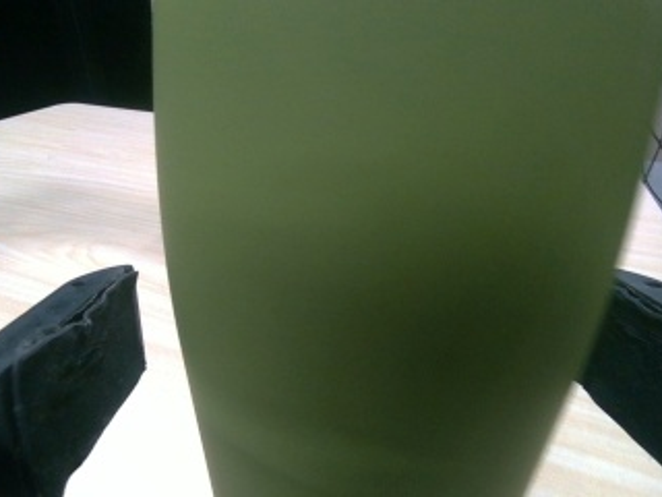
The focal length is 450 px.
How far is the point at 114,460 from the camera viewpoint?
188 mm

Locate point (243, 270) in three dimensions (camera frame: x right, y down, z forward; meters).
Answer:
(-0.014, 0.003, 0.070)

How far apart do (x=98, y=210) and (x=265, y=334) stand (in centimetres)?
37.3

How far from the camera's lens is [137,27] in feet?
4.646

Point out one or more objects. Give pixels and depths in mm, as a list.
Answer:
- bottle [392, 226]: 62 mm

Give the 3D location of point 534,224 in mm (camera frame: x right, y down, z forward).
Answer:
(28, -3, 62)

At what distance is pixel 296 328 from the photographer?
71 mm

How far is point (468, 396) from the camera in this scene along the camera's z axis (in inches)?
2.97

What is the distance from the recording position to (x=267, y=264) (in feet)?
0.224

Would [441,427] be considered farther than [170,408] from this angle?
No

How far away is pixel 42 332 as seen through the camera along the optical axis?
0.211ft

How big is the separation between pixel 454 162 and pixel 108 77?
172.0cm

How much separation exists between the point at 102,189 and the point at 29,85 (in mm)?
1273

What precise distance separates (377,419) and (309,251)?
0.033 metres

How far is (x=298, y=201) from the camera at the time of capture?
0.063 m

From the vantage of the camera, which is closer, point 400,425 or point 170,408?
point 400,425

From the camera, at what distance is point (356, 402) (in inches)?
2.98
